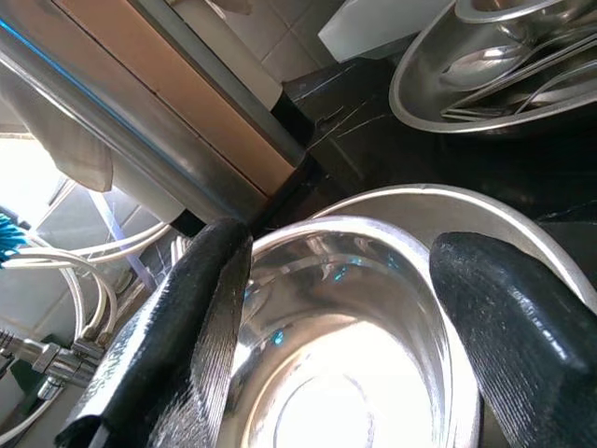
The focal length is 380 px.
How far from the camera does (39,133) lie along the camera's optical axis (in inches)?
13.42

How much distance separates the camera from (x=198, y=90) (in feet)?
0.955

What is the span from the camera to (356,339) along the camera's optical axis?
15.3cm

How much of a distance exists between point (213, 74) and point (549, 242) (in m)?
0.258

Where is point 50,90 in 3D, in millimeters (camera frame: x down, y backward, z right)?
(-91, -263, -177)

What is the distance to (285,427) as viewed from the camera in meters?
0.144

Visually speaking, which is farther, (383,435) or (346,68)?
(346,68)

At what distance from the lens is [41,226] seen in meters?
0.450

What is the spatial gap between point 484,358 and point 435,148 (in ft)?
0.535

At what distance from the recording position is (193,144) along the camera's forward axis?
0.987 ft

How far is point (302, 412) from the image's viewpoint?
0.146m

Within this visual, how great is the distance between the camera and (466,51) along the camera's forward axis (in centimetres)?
25.0

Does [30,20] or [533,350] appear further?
[30,20]

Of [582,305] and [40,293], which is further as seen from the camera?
[40,293]

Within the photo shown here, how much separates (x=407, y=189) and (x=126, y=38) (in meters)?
0.227

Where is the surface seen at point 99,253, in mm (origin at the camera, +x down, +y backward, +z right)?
(38, -415, -226)

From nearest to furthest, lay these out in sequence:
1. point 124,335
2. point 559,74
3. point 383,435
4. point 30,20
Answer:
point 124,335 < point 383,435 < point 559,74 < point 30,20

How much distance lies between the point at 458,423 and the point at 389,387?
60 millimetres

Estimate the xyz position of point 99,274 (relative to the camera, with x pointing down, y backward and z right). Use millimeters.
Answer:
(57, -378, -206)

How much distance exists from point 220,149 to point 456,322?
0.844 ft

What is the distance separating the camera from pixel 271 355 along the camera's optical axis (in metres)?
0.163

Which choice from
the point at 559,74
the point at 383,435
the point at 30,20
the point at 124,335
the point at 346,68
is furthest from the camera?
the point at 346,68

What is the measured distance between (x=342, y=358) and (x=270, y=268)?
0.157 ft
